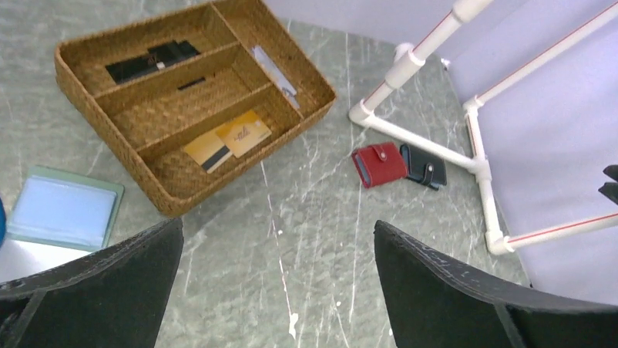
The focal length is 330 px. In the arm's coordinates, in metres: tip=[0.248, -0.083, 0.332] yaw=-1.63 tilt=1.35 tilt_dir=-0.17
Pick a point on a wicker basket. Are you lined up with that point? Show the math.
Wicker basket: at (147, 116)
Where the gripper would land, going straight down: (170, 300)
Gap right in the image ~ -0.073 m
Gap up in the image ~ 0.251 m
Image right, in the arm's axes = (cos(yaw), sin(yaw)) = (cos(-1.63), sin(-1.63)) = (-0.059, -0.998)
Image up, in the arm's axes = (-sin(yaw), cos(yaw)) = (0.998, -0.059)
Move = gap right * image right + gap up * image up = -0.073 * (-0.059, -0.998) + 0.251 * (0.998, -0.059) = (0.255, 0.058) m
New position = tip + move = (0.248, -0.083) + (0.255, 0.058) = (0.503, -0.025) m
Length of the move = sqrt(0.255**2 + 0.058**2) = 0.262 m
Lined up (within 0.02 m)? 0.262 >= 0.02, so no
